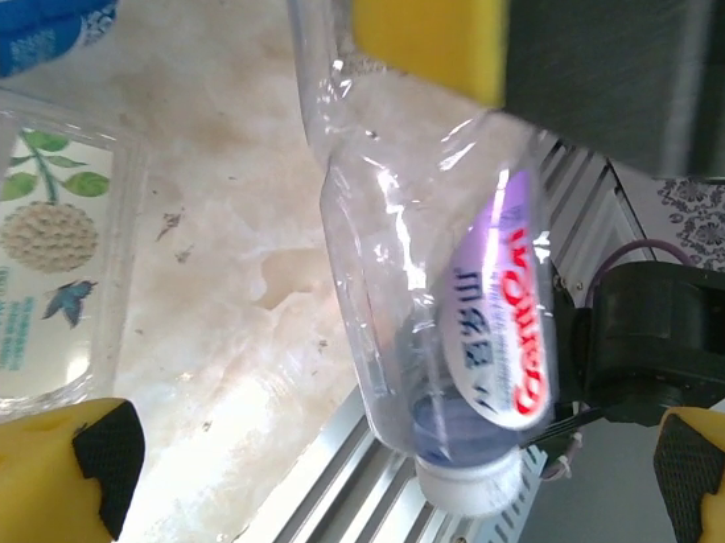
Project the fingertip-to-white cap @ <477, 492> vector onto the approach axis: how long is it?
[A] 4.8 centimetres
[B] 2.5 centimetres
[B] 2.5 centimetres
What side-to-side motion aligns the claw with the white cap @ <477, 492>?
[A] left by 2.1 centimetres
[B] right by 2.1 centimetres
[B] right by 2.1 centimetres
